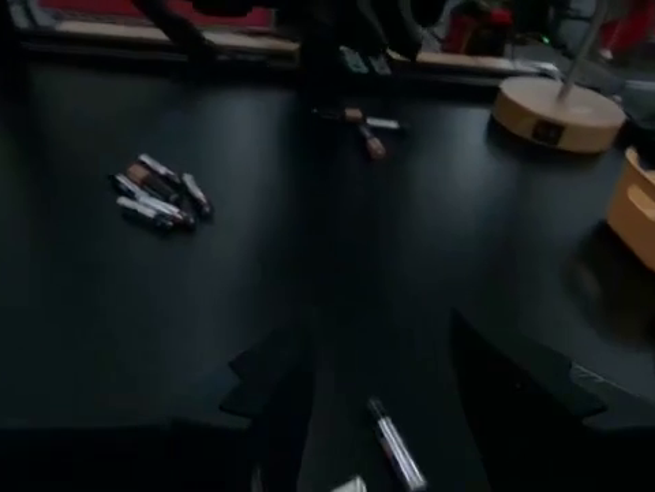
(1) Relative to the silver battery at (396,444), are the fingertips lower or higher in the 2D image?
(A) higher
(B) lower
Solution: (A) higher
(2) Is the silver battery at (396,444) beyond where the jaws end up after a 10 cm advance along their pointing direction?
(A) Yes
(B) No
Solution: (B) No
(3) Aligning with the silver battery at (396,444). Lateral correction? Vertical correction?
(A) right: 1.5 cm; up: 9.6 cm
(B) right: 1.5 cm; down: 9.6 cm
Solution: (B) right: 1.5 cm; down: 9.6 cm
